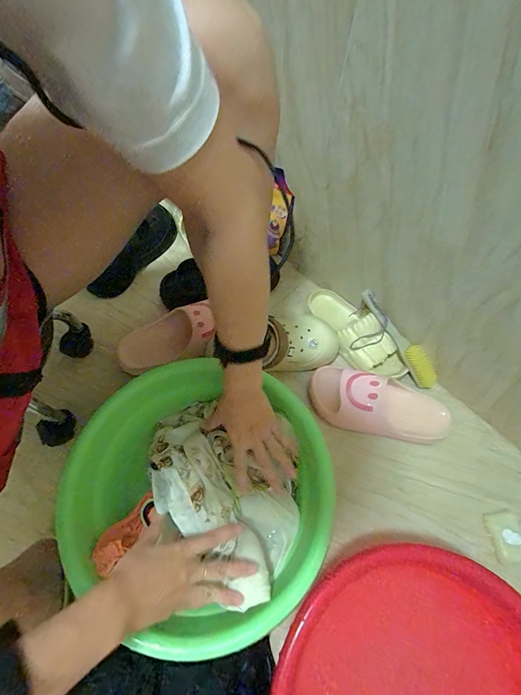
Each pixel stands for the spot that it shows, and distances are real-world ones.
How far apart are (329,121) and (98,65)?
0.44 meters

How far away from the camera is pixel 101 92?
17.4cm

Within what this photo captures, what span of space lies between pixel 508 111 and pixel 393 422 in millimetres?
461

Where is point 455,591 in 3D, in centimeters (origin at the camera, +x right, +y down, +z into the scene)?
(25.2, 31.5, 42.0)

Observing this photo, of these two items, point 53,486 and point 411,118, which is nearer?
point 411,118

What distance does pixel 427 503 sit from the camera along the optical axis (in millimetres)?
574

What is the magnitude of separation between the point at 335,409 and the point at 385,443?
0.12 m

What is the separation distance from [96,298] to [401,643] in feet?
2.55

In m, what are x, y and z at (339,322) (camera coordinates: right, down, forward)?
(0.162, -0.052, 0.671)

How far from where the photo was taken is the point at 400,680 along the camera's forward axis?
406 millimetres

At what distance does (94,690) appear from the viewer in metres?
0.40

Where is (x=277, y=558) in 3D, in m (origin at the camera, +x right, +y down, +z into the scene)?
(0.024, 0.303, 0.468)

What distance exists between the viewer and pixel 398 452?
609 millimetres

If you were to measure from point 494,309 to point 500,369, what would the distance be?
0.382 ft

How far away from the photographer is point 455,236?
1.605 feet

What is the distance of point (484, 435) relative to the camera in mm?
611

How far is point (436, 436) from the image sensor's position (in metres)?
0.58

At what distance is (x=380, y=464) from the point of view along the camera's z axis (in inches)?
23.73

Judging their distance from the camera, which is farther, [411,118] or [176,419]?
[176,419]

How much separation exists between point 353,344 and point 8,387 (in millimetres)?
537

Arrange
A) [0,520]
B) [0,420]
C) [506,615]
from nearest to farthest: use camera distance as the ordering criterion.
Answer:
[0,420] → [506,615] → [0,520]

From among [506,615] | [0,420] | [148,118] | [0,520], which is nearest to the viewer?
[148,118]

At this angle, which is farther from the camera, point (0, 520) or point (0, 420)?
point (0, 520)
